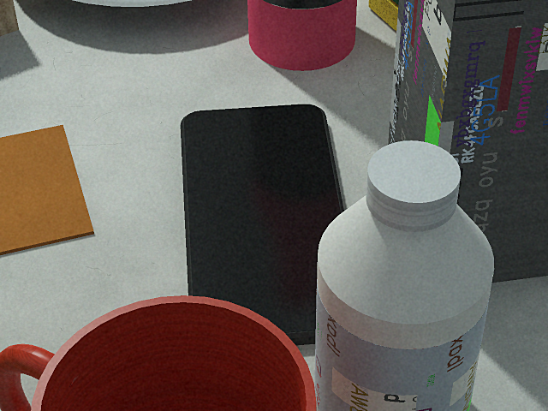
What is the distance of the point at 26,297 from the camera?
1.685 feet

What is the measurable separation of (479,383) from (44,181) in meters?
0.232

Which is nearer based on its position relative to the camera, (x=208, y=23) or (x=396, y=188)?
(x=396, y=188)

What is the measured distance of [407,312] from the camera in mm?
380

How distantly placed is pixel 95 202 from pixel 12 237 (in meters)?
0.044

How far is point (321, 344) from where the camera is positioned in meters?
0.420

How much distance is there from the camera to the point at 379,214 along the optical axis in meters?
0.375

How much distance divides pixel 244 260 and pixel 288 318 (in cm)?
3.9

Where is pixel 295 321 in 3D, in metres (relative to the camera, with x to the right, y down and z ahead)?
(0.009, 0.049, 0.491)

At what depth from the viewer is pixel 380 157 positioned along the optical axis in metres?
0.380

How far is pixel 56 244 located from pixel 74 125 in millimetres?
86

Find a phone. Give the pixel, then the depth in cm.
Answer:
(259,209), 54.0 cm

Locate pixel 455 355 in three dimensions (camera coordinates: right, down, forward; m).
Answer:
(0.063, 0.052, 0.400)

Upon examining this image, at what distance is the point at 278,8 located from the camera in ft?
1.985

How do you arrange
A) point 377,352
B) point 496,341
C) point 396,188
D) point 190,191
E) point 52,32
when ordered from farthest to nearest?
point 52,32 > point 190,191 > point 496,341 > point 377,352 > point 396,188

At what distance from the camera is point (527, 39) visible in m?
0.423

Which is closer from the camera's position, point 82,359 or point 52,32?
point 82,359

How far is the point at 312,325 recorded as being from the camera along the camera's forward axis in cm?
48.9
